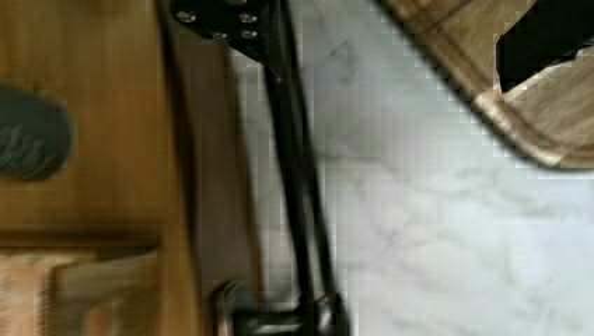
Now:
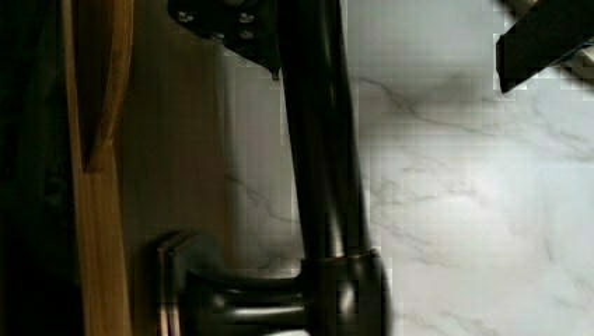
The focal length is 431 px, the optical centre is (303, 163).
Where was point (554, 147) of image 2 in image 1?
[509, 206]
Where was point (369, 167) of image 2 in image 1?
[381, 222]
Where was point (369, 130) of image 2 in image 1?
[380, 196]
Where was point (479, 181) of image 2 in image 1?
[459, 231]
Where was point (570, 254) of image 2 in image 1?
[524, 280]
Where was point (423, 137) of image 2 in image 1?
[418, 201]
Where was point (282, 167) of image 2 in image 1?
hidden
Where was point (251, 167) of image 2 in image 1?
hidden
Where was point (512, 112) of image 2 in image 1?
[478, 183]
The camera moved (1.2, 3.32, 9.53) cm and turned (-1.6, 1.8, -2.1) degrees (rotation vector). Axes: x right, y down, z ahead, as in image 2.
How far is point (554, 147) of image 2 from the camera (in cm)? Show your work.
In image 1: (509, 206)
Lens distortion: small
Corrected for the turn = (509, 206) rotated by (1.6, -1.8, 2.1) degrees = (491, 200)
Disparity in x = 491 - 554 = -63 px
Pixels from centre = 491 - 303 = 188 px
Depth = (focal length · move right - pixels from centre · move ahead) / disparity = (431 · 1.2 - 188 · 9.53) / (-63) = (517.2 - 1791.64) / (-63) = -1274.44 / (-63) = 20.2 cm
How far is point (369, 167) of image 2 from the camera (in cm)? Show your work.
In image 1: (381, 222)
Lens distortion: small
Corrected for the turn = (381, 222) rotated by (1.6, -1.8, 2.1) degrees = (365, 212)
Disparity in y = 212 - 167 = 45 px
Pixels from centre = 212 - 163 = 49 px
Depth = (focal length · move down - pixels from centre · move ahead) / disparity = (431 · 3.32 - 49 · 9.53) / 45 = (1430.92 - 466.97) / 45 = 963.95 / 45 = 21.4 cm
